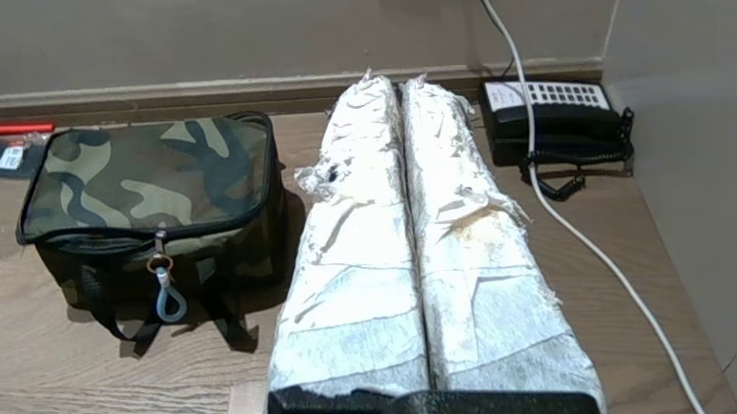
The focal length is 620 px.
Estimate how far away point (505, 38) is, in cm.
103.2
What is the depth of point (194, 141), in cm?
83.5
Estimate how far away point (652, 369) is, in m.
0.745
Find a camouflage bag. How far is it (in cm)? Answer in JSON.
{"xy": [153, 213], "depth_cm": 75.4}
